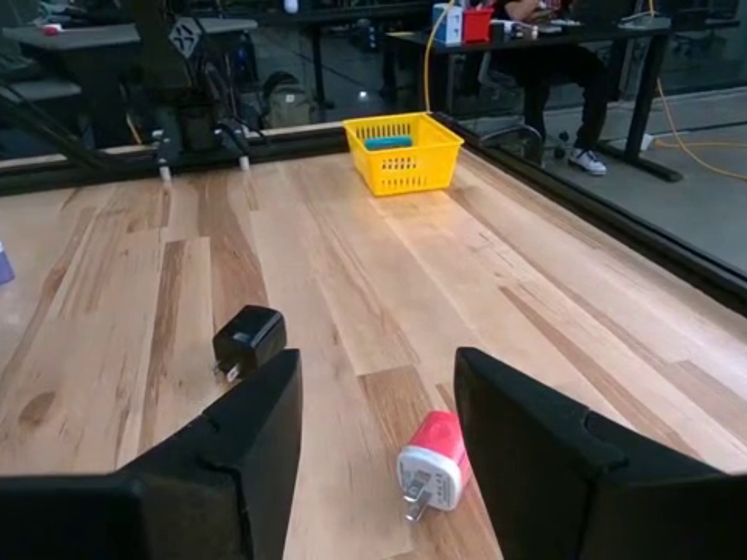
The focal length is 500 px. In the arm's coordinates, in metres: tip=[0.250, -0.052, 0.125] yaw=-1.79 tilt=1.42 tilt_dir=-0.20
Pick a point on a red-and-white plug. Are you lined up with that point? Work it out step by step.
Red-and-white plug: pixel (431, 464)
Spot straight below the gripper: below the image
Offset right in the image ≈ 0.023 m
Offset up in the image ≈ 0.068 m
Image right, in the arm's axes = (cos(yaw), sin(yaw)) = (cos(-1.79), sin(-1.79)) = (-0.217, -0.976)
Image up, in the arm's axes = (-sin(yaw), cos(yaw)) = (0.976, -0.217)
Move = offset right × image right + offset up × image up = 0.023 × (-0.217, -0.976) + 0.068 × (0.976, -0.217) = (0.061, -0.037) m
Goal = tip + move = (0.250, -0.052) + (0.061, -0.037) = (0.311, -0.089) m
Length of the move = √(0.061² + (-0.037)²) = 0.071 m
Lined up (within 0.02 m)? 0.071 ≥ 0.02, so no
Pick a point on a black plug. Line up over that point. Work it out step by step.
Black plug: pixel (248, 341)
Spot straight below the gripper: below the image
Offset right in the image ≈ -0.075 m
Offset up in the image ≈ 0.166 m
Image right, in the arm's axes = (cos(yaw), sin(yaw)) = (cos(-1.79), sin(-1.79)) = (-0.217, -0.976)
Image up, in the arm's axes = (-sin(yaw), cos(yaw)) = (0.976, -0.217)
Move = offset right × image right + offset up × image up = -0.075 × (-0.217, -0.976) + 0.166 × (0.976, -0.217) = (0.178, 0.037) m
Goal = tip + move = (0.250, -0.052) + (0.178, 0.037) = (0.428, -0.015) m
Length of the move = √(0.178² + 0.037²) = 0.182 m
Lined up before the move (within 0.02 m)? 0.182 ≥ 0.02, so no
